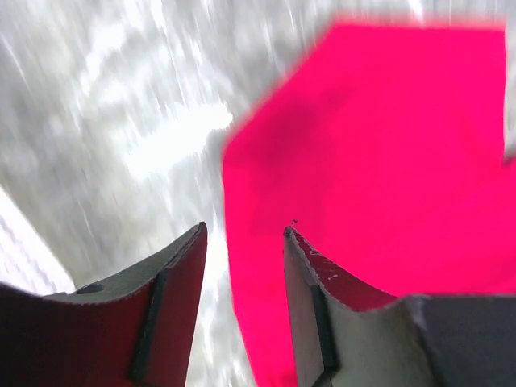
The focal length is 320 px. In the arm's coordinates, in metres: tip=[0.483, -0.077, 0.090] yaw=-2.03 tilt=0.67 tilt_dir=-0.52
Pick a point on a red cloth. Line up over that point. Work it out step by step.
Red cloth: at (375, 148)
Going straight down, the gripper lands at: (244, 197)
Offset right in the picture: about 0.089 m
Offset up in the picture: about 0.035 m
Picture right, in the arm's axes = (cos(yaw), sin(yaw)) = (cos(-2.03), sin(-2.03)) = (-0.443, -0.896)
Picture up, in the arm's axes = (-sin(yaw), cos(yaw)) = (0.896, -0.443)
Move = offset right * picture right + offset up * picture up = 0.089 * (-0.443, -0.896) + 0.035 * (0.896, -0.443) = (-0.008, -0.095) m
Goal = tip + move = (0.483, -0.077) + (-0.008, -0.095) = (0.475, -0.172) m
Distance to move = sqrt((-0.008)^2 + (-0.095)^2) = 0.095 m
Lined up to begin with (within 0.02 m)? 0.095 >= 0.02, so no
